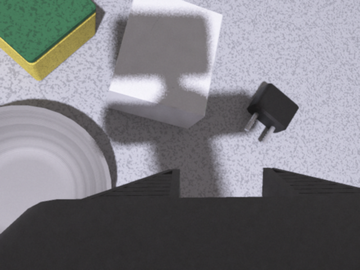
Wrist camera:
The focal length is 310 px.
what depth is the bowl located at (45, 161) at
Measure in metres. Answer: 0.226 m
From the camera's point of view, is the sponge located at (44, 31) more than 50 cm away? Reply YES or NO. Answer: NO
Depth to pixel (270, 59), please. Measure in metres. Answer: 0.301 m
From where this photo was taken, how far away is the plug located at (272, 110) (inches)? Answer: 10.5 in
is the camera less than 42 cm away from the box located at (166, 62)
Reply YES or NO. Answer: YES
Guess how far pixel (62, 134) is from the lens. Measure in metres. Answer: 0.219 m
